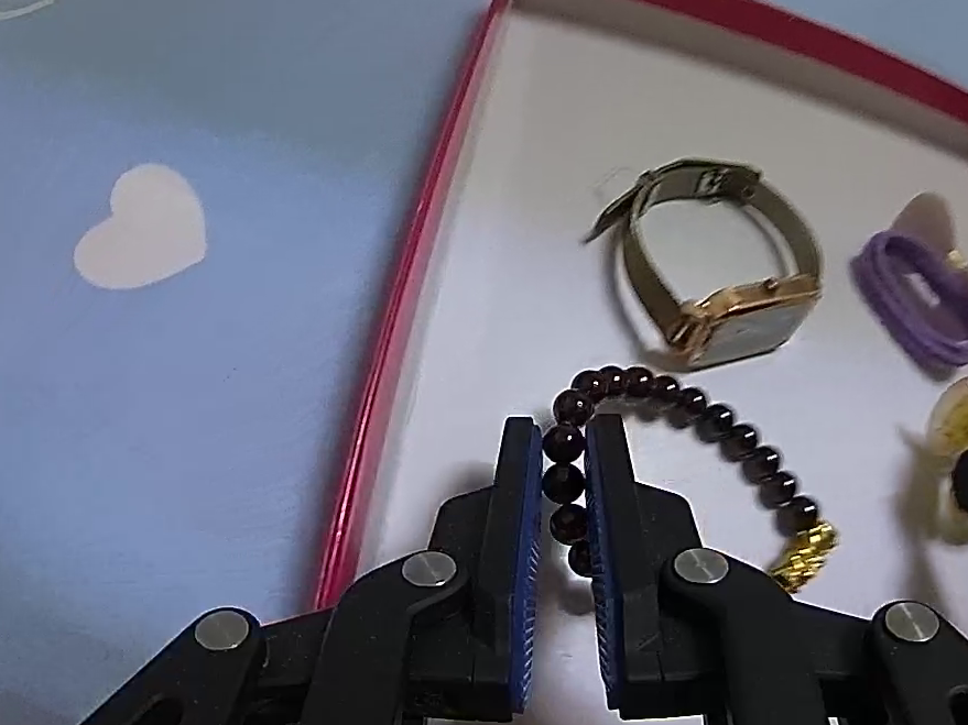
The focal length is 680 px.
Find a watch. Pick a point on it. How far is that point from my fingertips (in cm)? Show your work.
Where the fingertips would meet: at (557, 443), depth ≈ 13.1 cm
Watch: at (737, 323), depth ≈ 15.6 cm
Forward = object depth - fingertip depth = 15.6 - 13.1 = 2.5 cm
Right of the fingertips ≈ 4.2 cm
Down from the fingertips ≈ -2.1 cm
Straight-line distance = √(forward² + right² + down²) = √(2.5² + 4.2² + (-2.1)²) = 5.3 cm
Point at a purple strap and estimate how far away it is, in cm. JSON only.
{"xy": [945, 333], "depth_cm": 18.1}
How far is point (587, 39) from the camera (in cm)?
22.5
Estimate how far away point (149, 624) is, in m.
0.104
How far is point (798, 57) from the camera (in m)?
0.231
